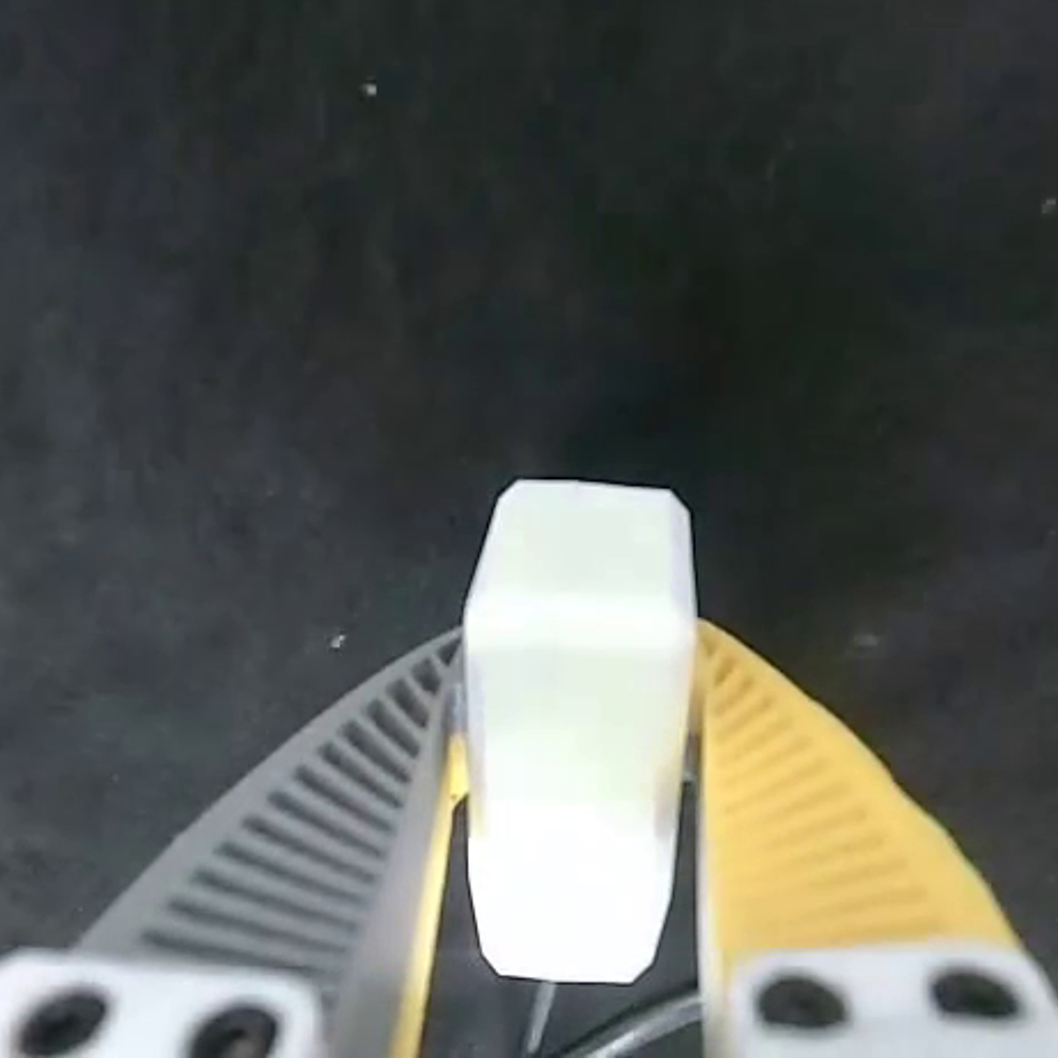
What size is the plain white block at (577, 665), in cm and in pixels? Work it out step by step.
Physical size: about 5.8 cm
Edges: (556, 981), (590, 482)
Apparent size = sqrt((590 - 556)^2 + (981 - 482)^2) = 500 px
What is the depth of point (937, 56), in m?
0.110
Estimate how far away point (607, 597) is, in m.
0.100
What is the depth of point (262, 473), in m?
0.131
